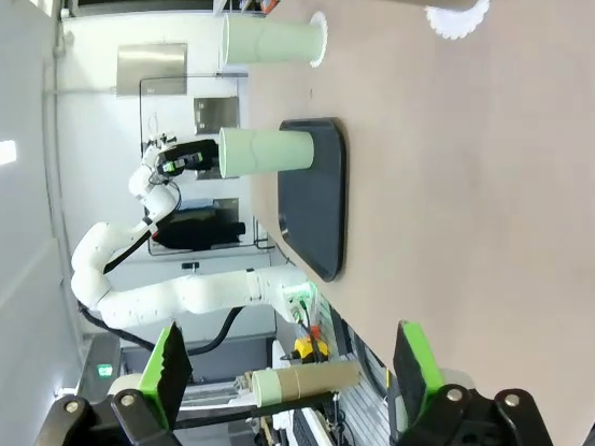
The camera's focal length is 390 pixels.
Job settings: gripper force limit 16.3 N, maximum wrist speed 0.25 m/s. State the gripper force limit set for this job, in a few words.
16.3 N
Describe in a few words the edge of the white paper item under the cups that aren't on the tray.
Scalloped, frilly edge
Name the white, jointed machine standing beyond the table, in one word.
Robot
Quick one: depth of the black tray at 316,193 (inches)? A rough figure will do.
27
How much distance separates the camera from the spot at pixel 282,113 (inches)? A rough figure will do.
33
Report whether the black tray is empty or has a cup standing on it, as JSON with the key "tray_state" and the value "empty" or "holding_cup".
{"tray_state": "holding_cup"}
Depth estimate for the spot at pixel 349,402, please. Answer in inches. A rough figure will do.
38
